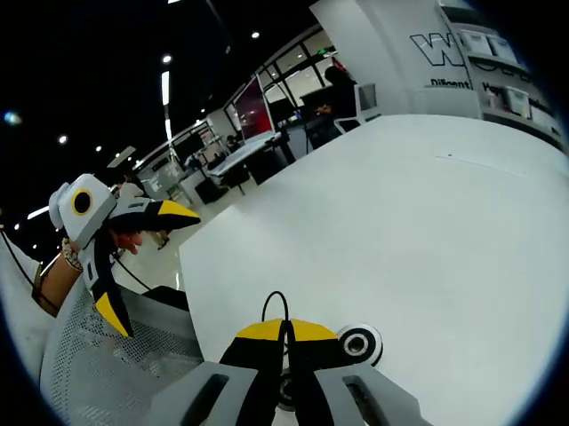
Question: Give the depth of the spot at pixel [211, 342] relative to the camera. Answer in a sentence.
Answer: The z-distance from the camera to the spot at pixel [211, 342] is 19.2 centimetres.

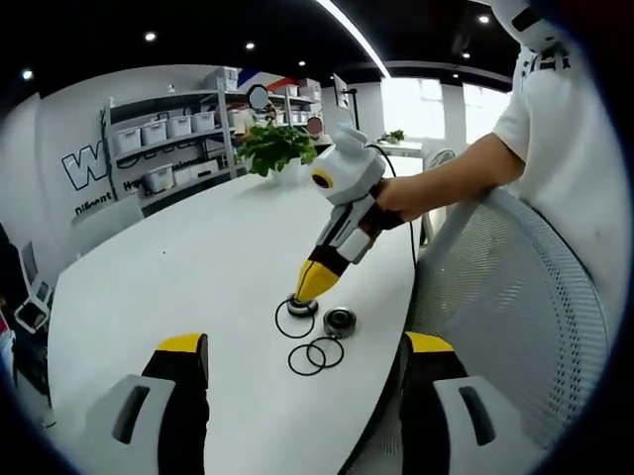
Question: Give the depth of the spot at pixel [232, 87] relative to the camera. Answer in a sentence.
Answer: The z-distance from the camera to the spot at pixel [232, 87] is 215.1 centimetres.

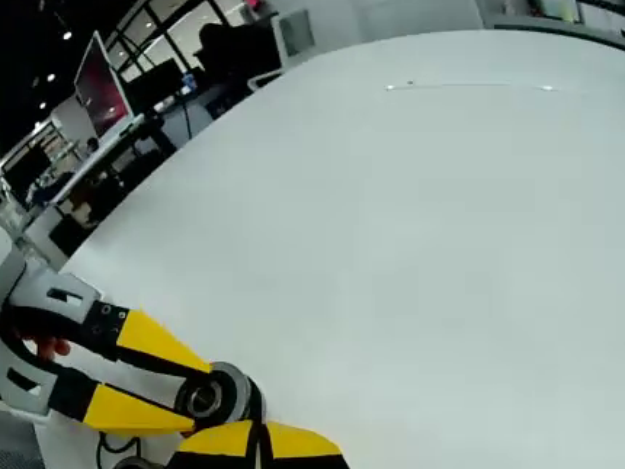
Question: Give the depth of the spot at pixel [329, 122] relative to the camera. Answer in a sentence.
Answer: The z-distance from the camera to the spot at pixel [329, 122] is 37.4 centimetres.

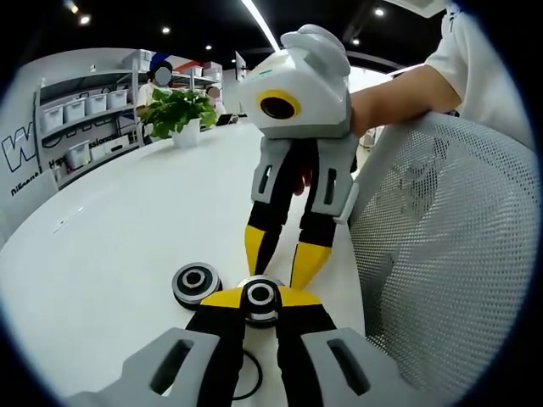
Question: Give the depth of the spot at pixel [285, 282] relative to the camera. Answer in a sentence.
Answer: The z-distance from the camera to the spot at pixel [285, 282] is 15.2 centimetres.

